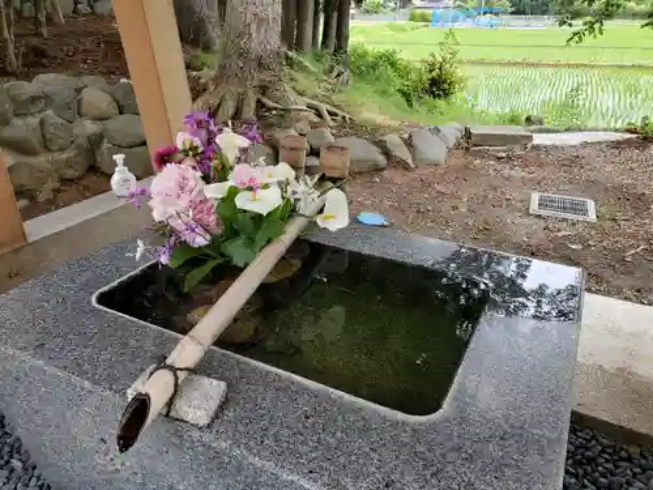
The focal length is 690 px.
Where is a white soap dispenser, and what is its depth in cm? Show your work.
Pixel: (122, 178)
Edge pixels: (119, 153), (124, 196)
Apparent size = √((124 − 119)² + (196 − 153)²) = 43 px
Actual size ≈ 15.3 cm
Distance from the camera = focal length × actual size ÷ apparent size = 690 × 15.3 ÷ 43 = 245.5 cm
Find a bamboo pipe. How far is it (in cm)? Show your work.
Pixel: (204, 333)
Edge pixels: (118, 446), (319, 197)
Apparent size = √((319 − 118)² + (446 − 197)²) = 320 px
Actual size ≈ 67.5 cm
Distance from the camera = focal length × actual size ÷ apparent size = 690 × 67.5 ÷ 320 = 145.5 cm
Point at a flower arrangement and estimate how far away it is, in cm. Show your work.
Pixel: (225, 199)
Edge pixels: (131, 199), (345, 196)
Apparent size = √((345 − 131)² + (199 − 196)²) = 214 px
Actual size ≈ 52.9 cm
Distance from the camera = focal length × actual size ÷ apparent size = 690 × 52.9 ÷ 214 = 170.6 cm
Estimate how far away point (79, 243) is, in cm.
265.4
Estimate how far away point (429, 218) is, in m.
3.667
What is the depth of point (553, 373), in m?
1.559
